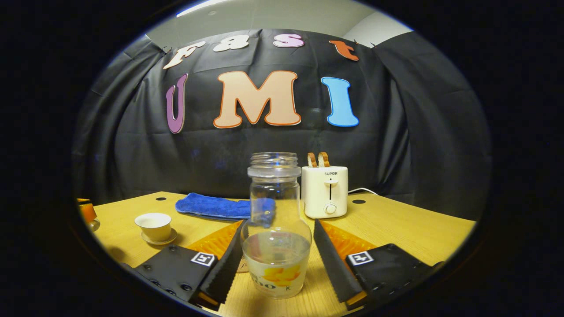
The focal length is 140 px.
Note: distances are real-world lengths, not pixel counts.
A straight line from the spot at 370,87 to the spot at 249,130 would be 0.77 meters long.
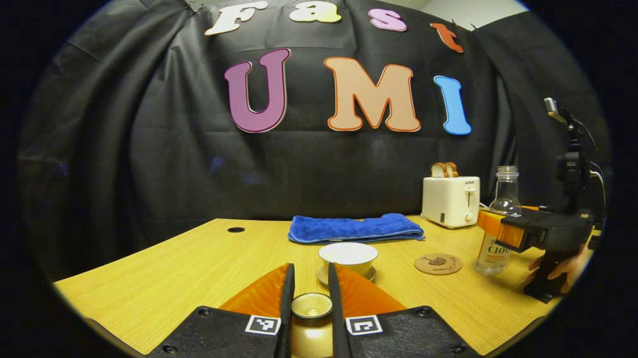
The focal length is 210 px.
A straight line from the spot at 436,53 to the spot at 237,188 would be 1.11 meters long.
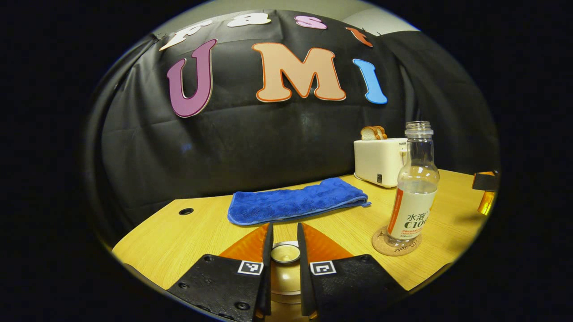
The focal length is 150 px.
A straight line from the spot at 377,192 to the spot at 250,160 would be 0.43 meters long.
